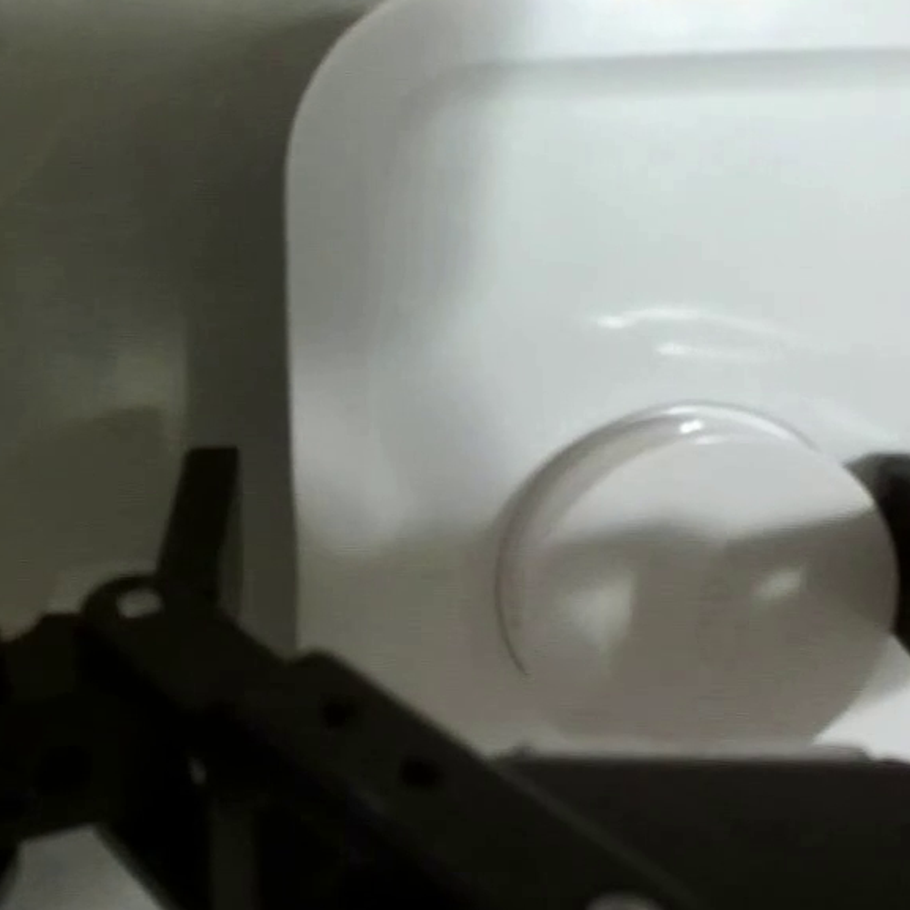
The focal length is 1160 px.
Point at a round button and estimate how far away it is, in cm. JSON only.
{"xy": [699, 573], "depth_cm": 14.8}
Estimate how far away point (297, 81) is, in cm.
17.5
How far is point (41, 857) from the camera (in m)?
0.213
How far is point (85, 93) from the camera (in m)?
0.175
